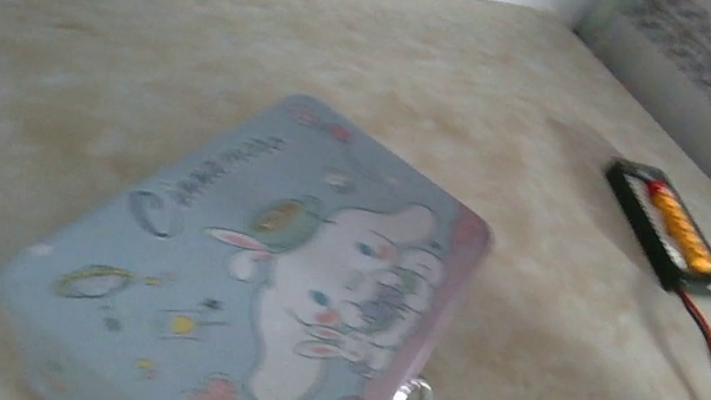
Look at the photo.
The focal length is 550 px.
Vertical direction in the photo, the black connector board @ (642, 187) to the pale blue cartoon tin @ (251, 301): down.
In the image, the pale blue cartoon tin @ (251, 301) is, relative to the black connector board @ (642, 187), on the left.
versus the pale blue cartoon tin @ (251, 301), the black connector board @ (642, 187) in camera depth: farther
